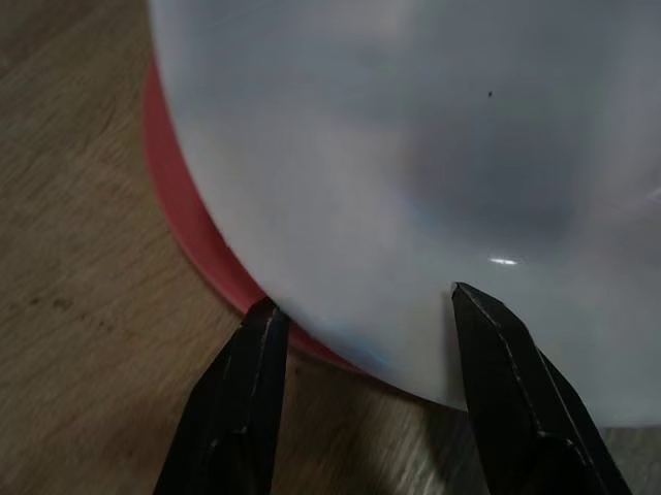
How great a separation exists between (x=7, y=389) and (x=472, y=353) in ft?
0.46

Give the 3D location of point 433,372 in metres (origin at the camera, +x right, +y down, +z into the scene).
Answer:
(0.024, 0.030, 0.100)

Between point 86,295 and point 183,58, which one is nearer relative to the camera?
point 183,58

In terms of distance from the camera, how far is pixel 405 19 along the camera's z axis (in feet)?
0.41

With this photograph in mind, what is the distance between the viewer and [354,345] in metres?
0.10

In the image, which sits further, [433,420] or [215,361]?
[433,420]

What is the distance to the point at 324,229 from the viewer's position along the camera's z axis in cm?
11.0

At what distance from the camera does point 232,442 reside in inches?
2.68

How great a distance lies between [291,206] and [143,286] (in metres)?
0.07

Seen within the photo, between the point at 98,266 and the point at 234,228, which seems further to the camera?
the point at 98,266

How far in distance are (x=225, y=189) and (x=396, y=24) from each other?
0.07 meters

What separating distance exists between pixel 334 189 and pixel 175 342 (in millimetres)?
71

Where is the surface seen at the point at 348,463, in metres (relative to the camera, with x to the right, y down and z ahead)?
(0.004, 0.062, 0.119)

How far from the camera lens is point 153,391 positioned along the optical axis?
13.0 centimetres

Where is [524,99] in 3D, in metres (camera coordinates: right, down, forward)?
(0.056, -0.044, 0.123)

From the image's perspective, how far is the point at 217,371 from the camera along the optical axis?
78 millimetres

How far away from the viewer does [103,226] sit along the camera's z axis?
15.0 centimetres

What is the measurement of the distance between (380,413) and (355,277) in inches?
1.78

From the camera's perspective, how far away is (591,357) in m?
0.10

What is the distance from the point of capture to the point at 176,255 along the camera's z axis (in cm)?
14.4

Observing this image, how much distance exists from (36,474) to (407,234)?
129 mm
